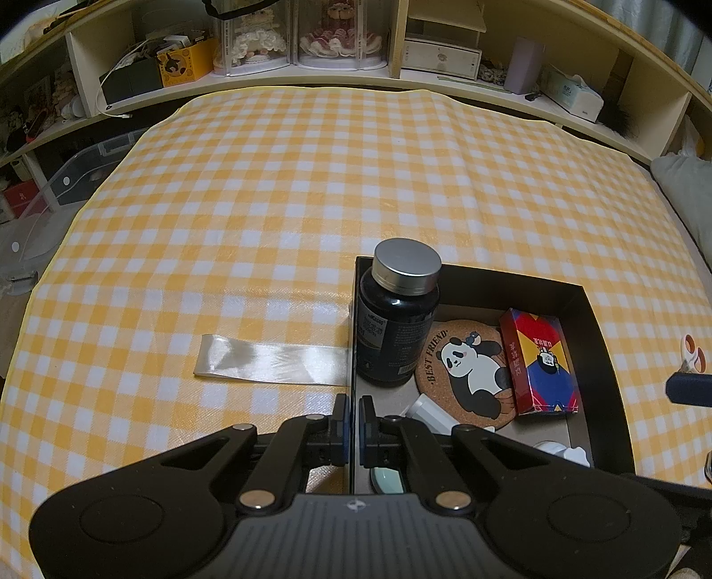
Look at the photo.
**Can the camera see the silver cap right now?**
Yep

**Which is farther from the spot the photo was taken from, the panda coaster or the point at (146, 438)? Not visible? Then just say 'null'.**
The panda coaster

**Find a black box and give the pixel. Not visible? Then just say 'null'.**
(599, 371)

